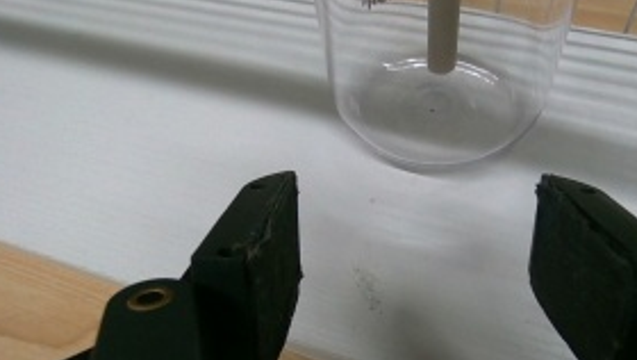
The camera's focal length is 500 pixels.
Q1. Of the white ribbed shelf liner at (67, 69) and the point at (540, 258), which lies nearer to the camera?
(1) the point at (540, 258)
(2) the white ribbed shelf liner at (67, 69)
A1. 1

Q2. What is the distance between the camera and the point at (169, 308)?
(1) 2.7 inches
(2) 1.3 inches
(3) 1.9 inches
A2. 1

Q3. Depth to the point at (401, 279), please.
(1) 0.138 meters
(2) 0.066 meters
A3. 1

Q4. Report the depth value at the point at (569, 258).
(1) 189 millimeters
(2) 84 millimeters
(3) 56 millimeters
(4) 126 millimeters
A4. 2

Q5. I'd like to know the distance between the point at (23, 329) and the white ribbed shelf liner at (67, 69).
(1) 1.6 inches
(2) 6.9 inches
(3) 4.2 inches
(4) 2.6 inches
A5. 3

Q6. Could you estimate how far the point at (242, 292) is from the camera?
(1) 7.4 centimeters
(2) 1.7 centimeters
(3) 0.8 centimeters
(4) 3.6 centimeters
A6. 1

